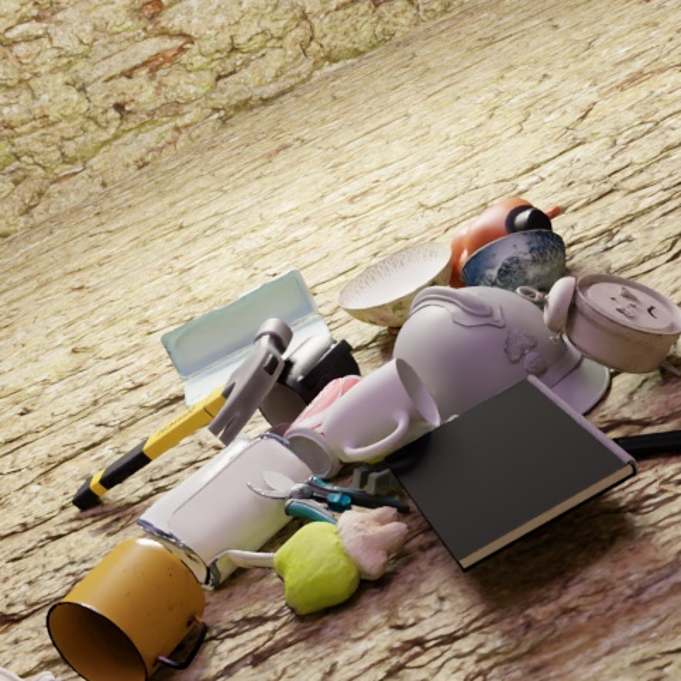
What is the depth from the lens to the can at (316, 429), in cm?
127.4
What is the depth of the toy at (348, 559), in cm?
107.2
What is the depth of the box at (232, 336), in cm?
159.8
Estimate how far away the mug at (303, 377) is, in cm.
135.2
